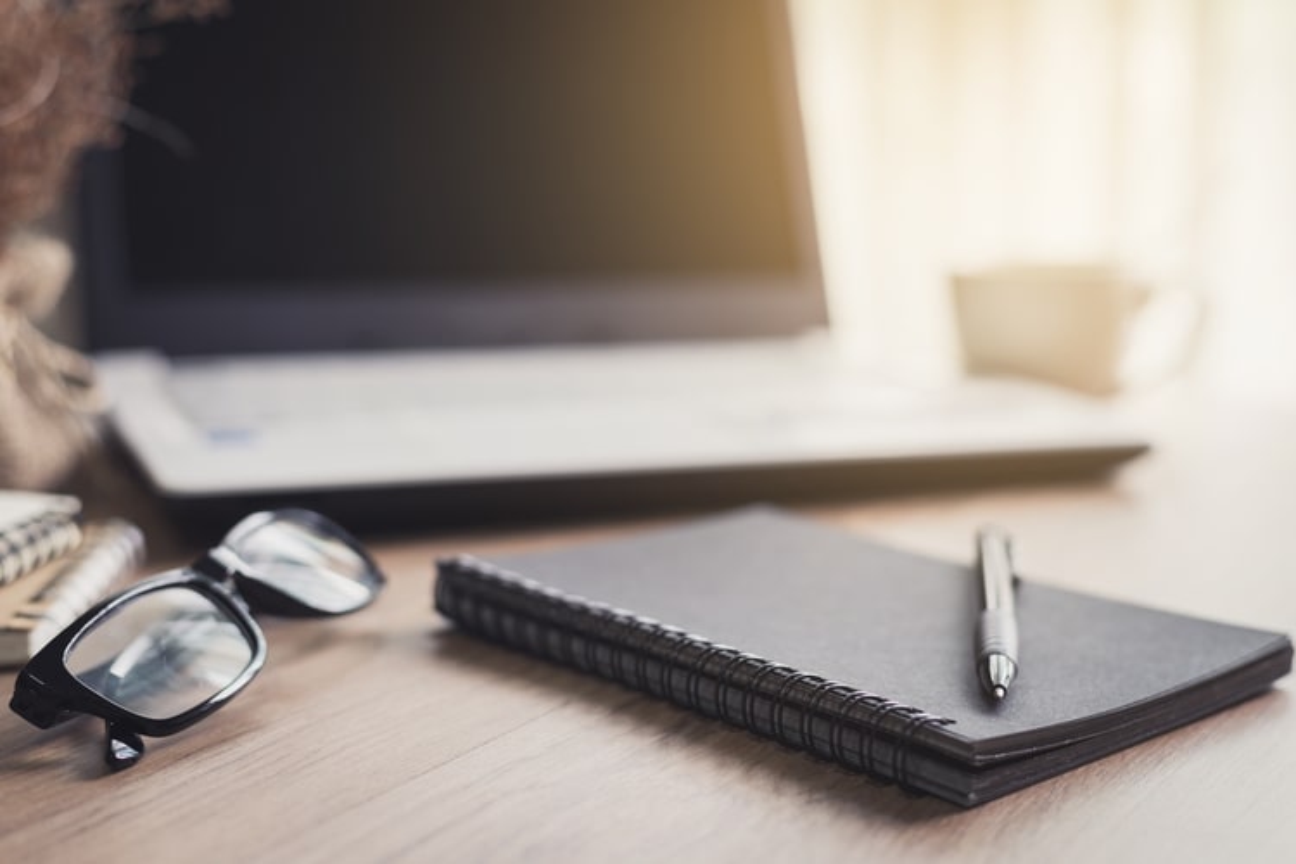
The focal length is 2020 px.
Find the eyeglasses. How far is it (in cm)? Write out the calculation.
Position in the image: (192, 631)
Edge pixels: (30, 721), (355, 541)
Span in pixels = √((355 - 30)² + (721 - 541)²) = 372 px
Physical span ≈ 9.9 cm
Distance from the camera = focal length · physical span / span in pixels = 2020 · 9.9 / 372 = 53.8 cm
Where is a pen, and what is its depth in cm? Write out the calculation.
Position in the image: (996, 614)
Edge pixels: (992, 527), (997, 698)
Span in pixels = √((997 - 992)² + (698 - 527)²) = 171 px
Physical span ≈ 4.5 cm
Distance from the camera = focal length · physical span / span in pixels = 2020 · 4.5 / 171 = 53.2 cm
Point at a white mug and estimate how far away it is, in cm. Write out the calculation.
Position in the image: (1072, 325)
Edge pixels: (954, 315), (1194, 336)
Span in pixels = √((1194 - 954)² + (336 - 315)²) = 241 px
Physical span ≈ 11.4 cm
Distance from the camera = focal length · physical span / span in pixels = 2020 · 11.4 / 241 = 95.6 cm
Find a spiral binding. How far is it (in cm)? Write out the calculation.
Position in the image: (685, 671)
Edge pixels: (436, 583), (913, 749)
Span in pixels = √((913 - 436)² + (749 - 583)²) = 505 px
Physical span ≈ 13.1 cm
Distance from the camera = focal length · physical span / span in pixels = 2020 · 13.1 / 505 = 52.4 cm
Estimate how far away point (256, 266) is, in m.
0.858
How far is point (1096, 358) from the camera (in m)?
0.937
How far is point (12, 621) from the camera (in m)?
0.547
